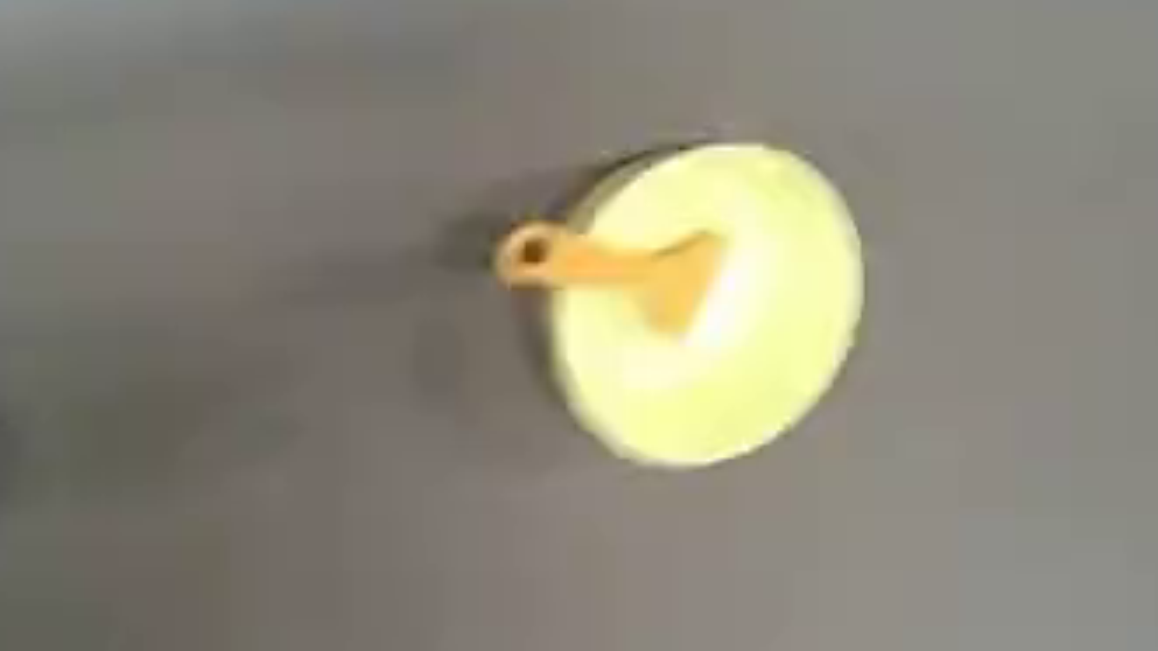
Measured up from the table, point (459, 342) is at 0.0cm.
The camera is 46.1cm above the table.
